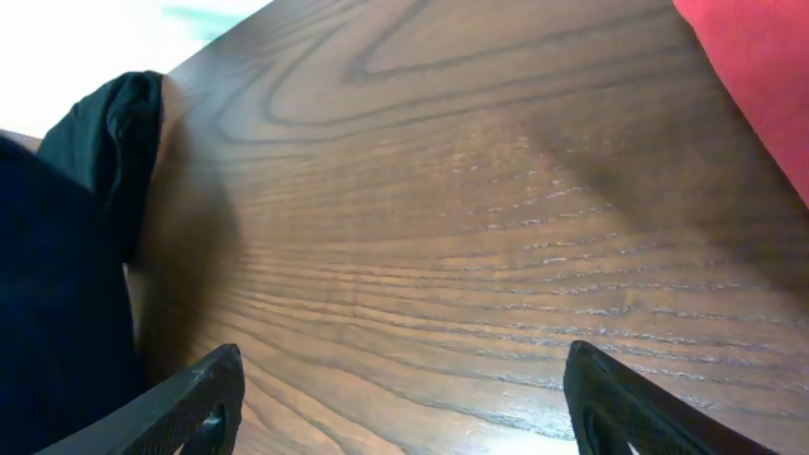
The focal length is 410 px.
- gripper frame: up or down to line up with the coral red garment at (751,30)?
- It's up.
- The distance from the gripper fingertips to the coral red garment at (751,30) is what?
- Something like 153 millimetres.
